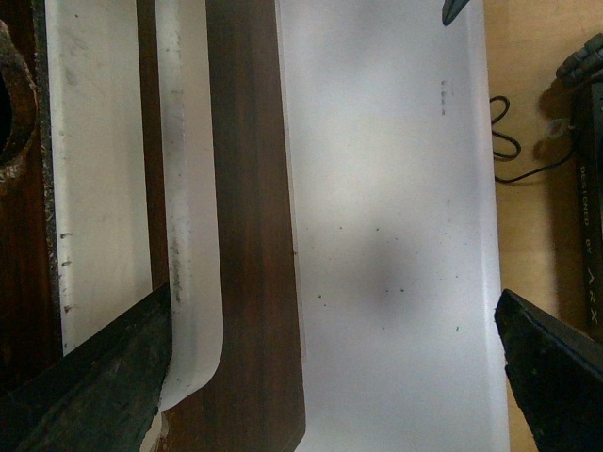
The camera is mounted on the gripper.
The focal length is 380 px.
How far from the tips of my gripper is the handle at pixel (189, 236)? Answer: Roughly 1.7 in
